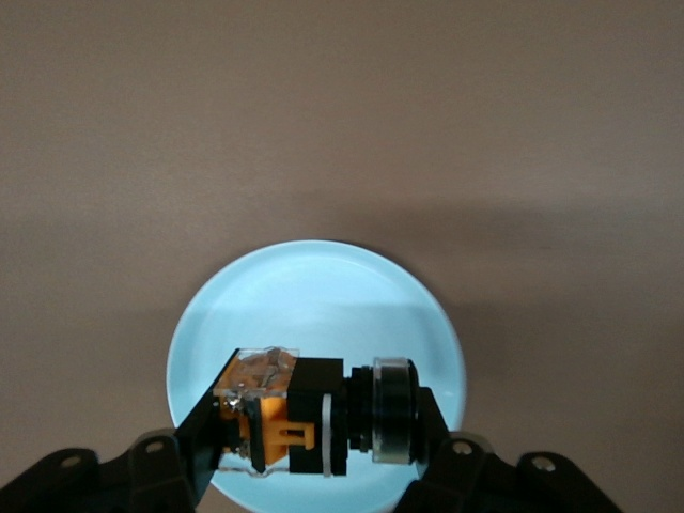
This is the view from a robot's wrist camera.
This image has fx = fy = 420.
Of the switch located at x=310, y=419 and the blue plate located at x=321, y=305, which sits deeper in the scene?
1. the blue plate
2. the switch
1
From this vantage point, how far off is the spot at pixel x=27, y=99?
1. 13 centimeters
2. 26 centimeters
2
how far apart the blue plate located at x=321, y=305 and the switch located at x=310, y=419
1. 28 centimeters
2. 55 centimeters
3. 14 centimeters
3
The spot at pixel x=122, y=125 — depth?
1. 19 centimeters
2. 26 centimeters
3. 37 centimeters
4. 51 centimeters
2
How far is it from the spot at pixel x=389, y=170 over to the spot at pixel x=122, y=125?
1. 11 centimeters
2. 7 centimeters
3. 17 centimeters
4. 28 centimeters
3
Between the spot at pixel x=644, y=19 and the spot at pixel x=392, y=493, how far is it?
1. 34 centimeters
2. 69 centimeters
1
